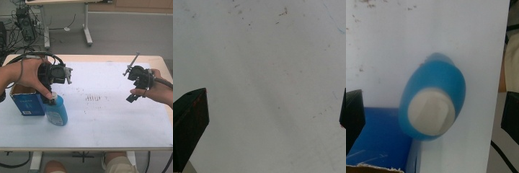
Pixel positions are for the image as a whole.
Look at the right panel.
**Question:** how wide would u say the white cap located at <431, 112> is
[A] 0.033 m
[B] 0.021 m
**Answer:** A

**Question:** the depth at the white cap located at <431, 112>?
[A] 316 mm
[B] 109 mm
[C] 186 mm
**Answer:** B

